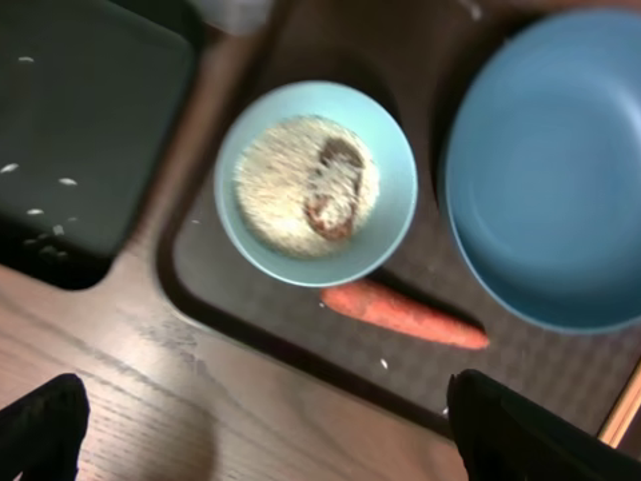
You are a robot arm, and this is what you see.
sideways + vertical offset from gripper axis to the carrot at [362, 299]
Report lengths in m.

0.062 meters right, 0.087 meters down

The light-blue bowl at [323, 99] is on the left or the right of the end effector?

Right

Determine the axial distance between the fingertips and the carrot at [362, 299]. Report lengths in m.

Approximately 0.168 meters

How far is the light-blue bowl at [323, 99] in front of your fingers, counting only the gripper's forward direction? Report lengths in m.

Approximately 0.210 meters

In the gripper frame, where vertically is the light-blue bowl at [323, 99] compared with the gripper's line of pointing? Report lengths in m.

0.033 meters up

